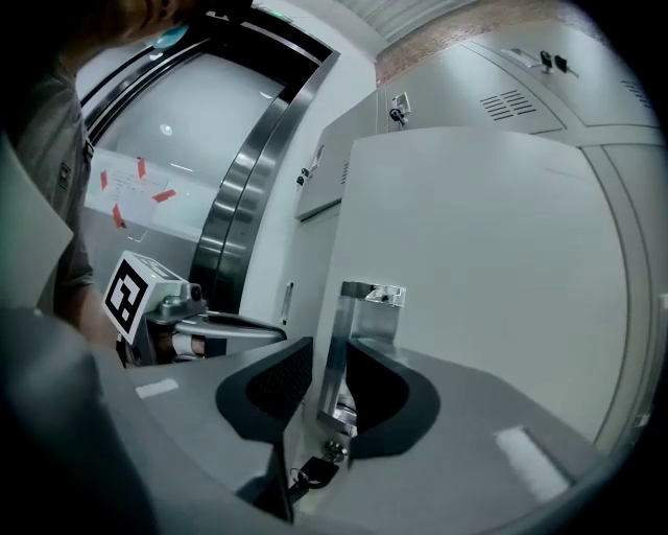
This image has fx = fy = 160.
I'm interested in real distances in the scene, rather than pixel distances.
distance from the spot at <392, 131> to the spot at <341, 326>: 35.9 centimetres.
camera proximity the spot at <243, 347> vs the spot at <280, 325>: The spot at <243, 347>.
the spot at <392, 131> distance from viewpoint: 25.0 centimetres.
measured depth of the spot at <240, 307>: 38.6 centimetres.
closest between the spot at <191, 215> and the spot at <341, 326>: The spot at <341, 326>.
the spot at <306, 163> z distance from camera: 54.2 centimetres.
